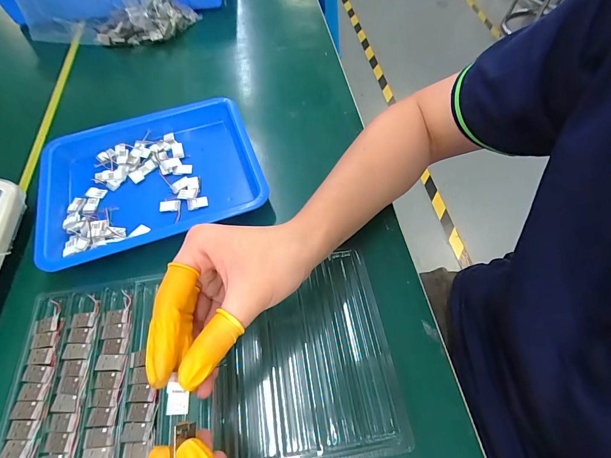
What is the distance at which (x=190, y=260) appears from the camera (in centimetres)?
19.2

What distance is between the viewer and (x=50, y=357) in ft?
0.864

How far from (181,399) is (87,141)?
328 mm

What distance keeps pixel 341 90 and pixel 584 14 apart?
258 millimetres

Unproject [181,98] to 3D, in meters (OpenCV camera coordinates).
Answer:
(-0.199, -0.209, 0.526)

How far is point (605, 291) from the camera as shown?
0.695 ft

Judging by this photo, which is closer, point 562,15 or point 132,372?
point 562,15

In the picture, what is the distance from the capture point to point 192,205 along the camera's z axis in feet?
1.108

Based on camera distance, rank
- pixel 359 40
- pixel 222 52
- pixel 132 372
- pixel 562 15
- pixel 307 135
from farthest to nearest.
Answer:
pixel 359 40
pixel 222 52
pixel 307 135
pixel 132 372
pixel 562 15

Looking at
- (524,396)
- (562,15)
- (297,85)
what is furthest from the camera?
(297,85)

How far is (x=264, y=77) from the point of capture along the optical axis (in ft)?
1.473

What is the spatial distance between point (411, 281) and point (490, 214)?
1.023m

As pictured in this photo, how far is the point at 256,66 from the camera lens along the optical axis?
45.7cm

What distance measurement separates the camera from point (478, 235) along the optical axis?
45.42 inches

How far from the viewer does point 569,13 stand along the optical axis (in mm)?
211

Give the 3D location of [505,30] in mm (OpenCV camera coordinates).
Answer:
(1177, -1167, 1932)

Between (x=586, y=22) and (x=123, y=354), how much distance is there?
0.397 meters

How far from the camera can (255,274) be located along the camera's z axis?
19.7 centimetres

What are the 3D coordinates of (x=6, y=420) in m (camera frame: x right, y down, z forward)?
(-0.221, 0.141, 0.242)

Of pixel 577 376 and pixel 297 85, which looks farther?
pixel 297 85

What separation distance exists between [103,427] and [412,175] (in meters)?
0.329

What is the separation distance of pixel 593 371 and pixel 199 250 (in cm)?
27.2

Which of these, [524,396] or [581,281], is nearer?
[581,281]
